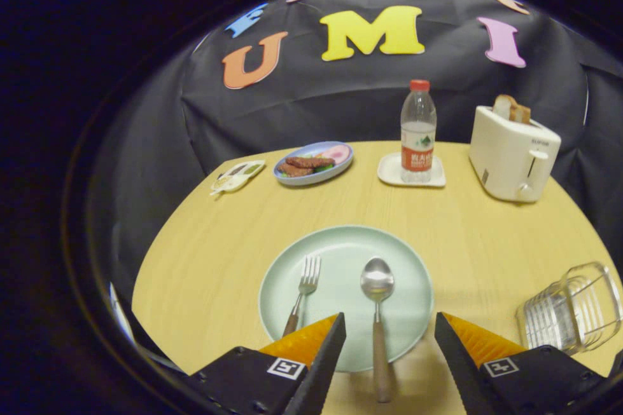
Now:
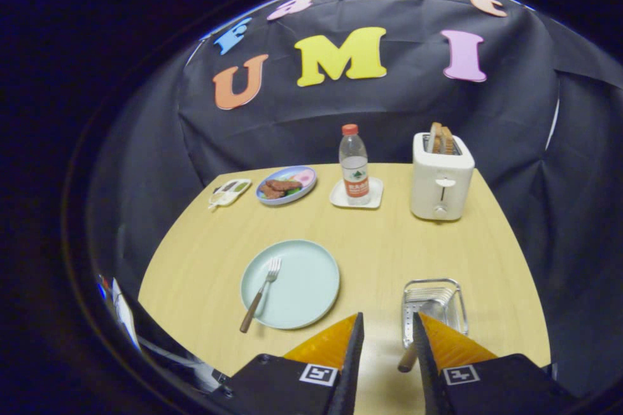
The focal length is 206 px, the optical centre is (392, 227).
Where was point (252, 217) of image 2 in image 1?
[269, 202]
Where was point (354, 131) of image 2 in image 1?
[426, 86]
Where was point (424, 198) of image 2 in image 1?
[512, 173]
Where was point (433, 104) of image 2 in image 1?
[474, 85]
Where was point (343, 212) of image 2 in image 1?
[399, 191]
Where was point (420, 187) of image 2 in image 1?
[509, 159]
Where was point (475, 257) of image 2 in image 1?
[565, 242]
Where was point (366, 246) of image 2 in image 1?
[447, 233]
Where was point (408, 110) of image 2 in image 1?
[449, 88]
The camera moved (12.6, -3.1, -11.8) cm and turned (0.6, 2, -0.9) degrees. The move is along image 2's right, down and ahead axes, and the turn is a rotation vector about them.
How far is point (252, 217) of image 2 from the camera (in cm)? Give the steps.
Same point in image 1: (269, 202)
Lens distortion: too large to triangulate
Depth by eye: about 50.3 cm
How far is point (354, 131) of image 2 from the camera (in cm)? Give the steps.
Same point in image 1: (426, 86)
Lens distortion: too large to triangulate
Depth by eye: about 37.3 cm
